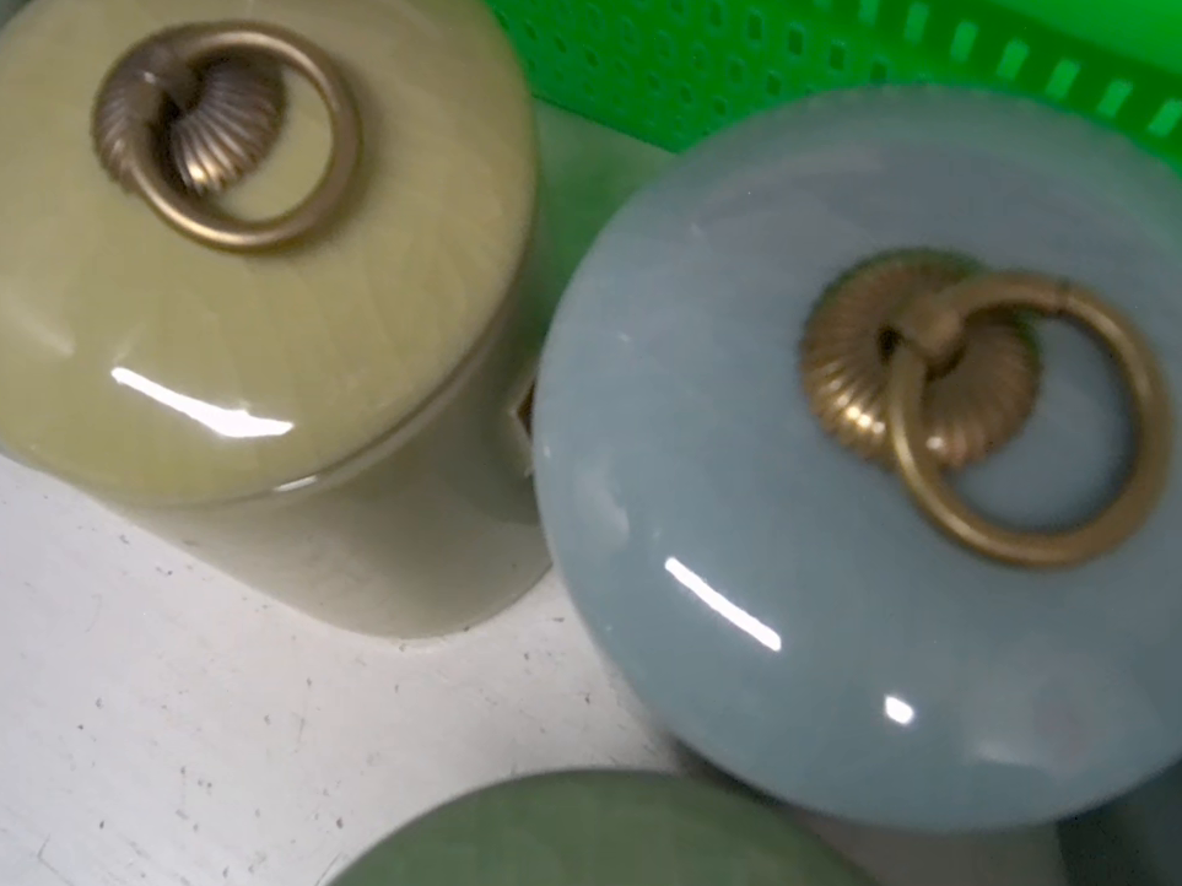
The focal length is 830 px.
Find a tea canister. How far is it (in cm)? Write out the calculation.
Location: (910, 280)
Endpoints: (930, 88), (930, 828)
Span in pixels = 828 - 88 = 740 px
Real span ≈ 7.4 cm
Depth = focal length × real span / span in pixels = 830 × 7.4 / 740 = 8.3 cm
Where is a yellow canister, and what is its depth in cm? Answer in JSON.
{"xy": [231, 183], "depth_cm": 9.0}
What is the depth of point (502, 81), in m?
0.100
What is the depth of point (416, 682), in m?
0.169
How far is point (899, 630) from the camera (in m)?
0.073
